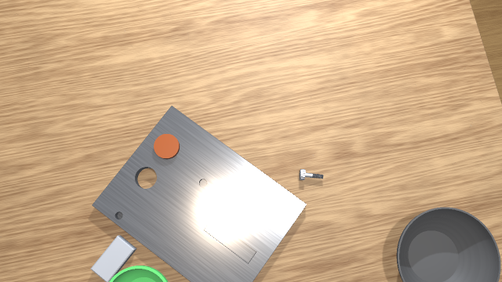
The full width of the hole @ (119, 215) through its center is 10 millimeters.
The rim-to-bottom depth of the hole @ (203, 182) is 7 millimeters.
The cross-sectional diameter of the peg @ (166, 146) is 32 millimeters.
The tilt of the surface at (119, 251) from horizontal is 0°.
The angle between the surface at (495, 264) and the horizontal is 73°.
